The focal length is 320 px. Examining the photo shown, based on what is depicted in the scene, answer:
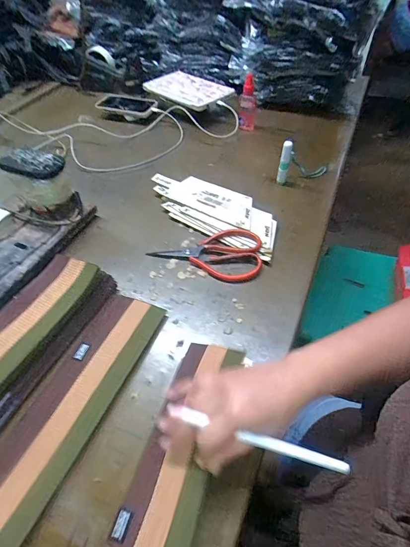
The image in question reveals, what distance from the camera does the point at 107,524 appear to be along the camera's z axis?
0.304 m

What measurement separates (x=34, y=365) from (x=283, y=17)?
79.8 cm

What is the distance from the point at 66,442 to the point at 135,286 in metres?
0.217

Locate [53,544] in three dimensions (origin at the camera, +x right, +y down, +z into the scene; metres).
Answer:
(-0.138, 0.247, 0.295)

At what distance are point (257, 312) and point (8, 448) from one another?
331mm

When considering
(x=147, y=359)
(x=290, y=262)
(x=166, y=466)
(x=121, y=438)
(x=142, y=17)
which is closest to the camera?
(x=166, y=466)

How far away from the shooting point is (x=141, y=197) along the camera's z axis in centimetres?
62.3

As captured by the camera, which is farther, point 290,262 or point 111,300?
point 290,262

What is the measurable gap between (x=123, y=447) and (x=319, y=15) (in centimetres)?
81.6

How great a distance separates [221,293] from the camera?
1.562 ft

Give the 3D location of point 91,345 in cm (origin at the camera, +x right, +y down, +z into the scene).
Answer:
(-14.6, 9.2, 41.4)

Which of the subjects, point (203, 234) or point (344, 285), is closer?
point (203, 234)

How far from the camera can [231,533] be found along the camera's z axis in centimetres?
29.7

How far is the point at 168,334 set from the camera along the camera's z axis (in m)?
0.430

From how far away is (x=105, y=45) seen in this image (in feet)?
3.299

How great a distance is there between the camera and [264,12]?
27.53 inches

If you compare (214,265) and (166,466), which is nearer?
(166,466)

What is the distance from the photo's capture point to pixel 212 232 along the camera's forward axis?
0.555m

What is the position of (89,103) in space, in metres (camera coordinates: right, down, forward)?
(-0.373, -0.546, 1.041)

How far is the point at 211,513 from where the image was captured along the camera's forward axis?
30.4 centimetres

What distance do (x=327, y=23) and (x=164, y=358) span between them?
71.2cm

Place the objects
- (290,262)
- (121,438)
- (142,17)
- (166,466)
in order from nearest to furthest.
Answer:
(166,466) < (121,438) < (290,262) < (142,17)

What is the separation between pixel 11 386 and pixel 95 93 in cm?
95.3
